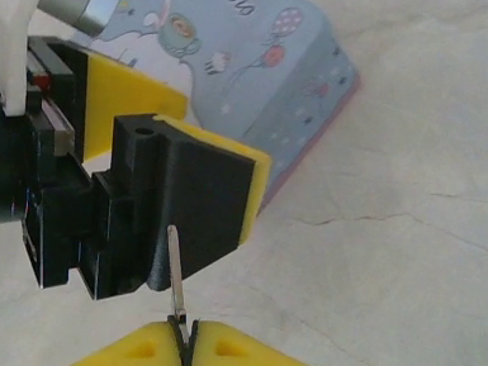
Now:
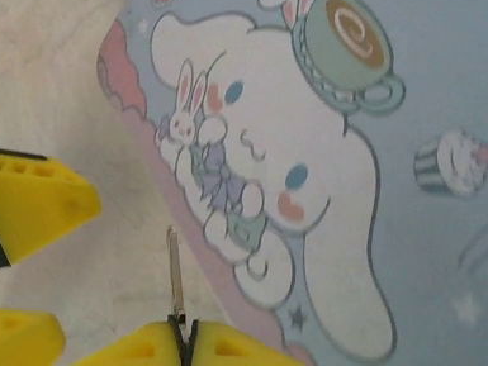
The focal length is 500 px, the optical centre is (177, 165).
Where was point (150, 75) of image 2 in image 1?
hidden
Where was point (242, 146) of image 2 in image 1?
hidden
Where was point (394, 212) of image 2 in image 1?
[200, 87]
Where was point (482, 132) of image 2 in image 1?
[225, 50]
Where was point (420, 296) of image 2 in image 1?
[211, 113]
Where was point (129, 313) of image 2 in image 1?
hidden
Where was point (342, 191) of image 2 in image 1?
[181, 88]
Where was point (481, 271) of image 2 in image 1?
[229, 95]
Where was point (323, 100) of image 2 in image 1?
[172, 56]
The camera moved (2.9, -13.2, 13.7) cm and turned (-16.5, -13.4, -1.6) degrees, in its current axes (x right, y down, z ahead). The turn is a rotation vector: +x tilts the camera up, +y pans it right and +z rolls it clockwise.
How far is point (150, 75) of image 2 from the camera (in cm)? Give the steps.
Same point in image 1: hidden, so can't triangulate
Estimated depth ≈ 18.4 cm
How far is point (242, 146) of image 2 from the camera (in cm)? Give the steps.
Same point in image 1: hidden, so can't triangulate
Estimated depth ≈ 15.0 cm
